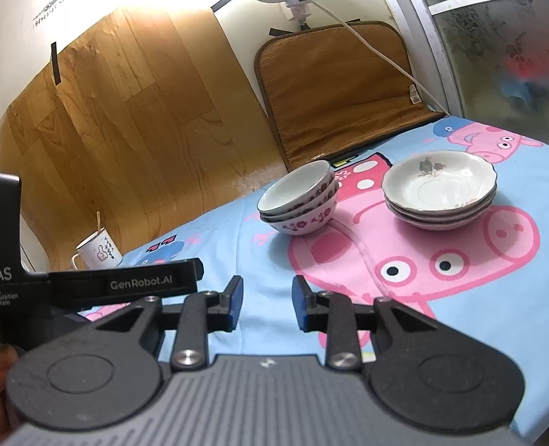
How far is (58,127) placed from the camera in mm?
468

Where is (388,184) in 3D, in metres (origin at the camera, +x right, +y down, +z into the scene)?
(0.112, -0.037, 0.242)

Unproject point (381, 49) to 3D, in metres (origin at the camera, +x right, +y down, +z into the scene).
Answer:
(0.257, -0.406, 0.486)

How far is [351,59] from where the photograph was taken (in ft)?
1.608

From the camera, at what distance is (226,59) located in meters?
0.480

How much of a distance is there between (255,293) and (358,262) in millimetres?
101

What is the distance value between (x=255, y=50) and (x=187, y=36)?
0.154 meters

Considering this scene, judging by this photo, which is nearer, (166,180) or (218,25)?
(218,25)

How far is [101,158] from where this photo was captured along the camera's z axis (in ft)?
1.737

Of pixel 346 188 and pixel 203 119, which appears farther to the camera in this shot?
pixel 203 119

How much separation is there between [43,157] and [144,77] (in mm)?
363

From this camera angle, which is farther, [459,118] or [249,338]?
[459,118]

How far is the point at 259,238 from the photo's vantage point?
0.341 m

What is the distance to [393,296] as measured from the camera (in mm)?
177

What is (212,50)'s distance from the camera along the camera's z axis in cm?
46.6

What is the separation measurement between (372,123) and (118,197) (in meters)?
0.634

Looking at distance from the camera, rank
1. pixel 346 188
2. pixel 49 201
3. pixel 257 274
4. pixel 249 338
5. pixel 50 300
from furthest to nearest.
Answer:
pixel 49 201 > pixel 346 188 > pixel 257 274 > pixel 249 338 > pixel 50 300

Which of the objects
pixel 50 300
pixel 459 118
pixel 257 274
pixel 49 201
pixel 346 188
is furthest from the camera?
pixel 49 201

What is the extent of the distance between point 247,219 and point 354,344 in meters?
0.357

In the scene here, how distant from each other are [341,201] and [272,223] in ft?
0.349

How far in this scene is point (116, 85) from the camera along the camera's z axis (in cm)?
46.1

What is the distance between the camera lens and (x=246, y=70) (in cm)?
50.0

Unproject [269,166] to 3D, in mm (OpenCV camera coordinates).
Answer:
(-11, -126, 587)
